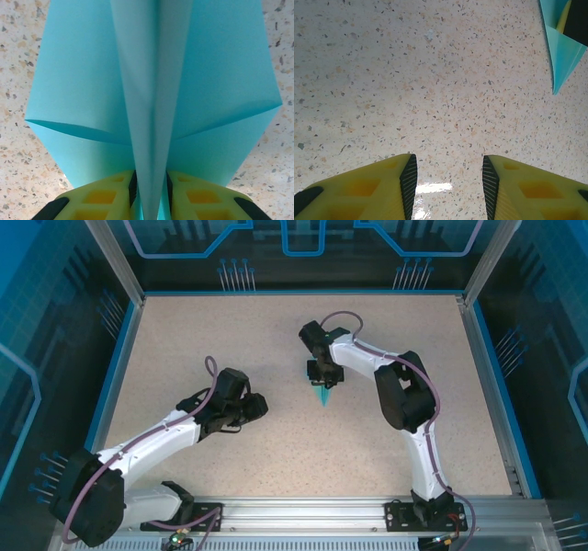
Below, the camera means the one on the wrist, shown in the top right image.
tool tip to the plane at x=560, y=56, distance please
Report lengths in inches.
Straight-line range from the fingertips to the plane at x=560, y=56: 8.3 in.
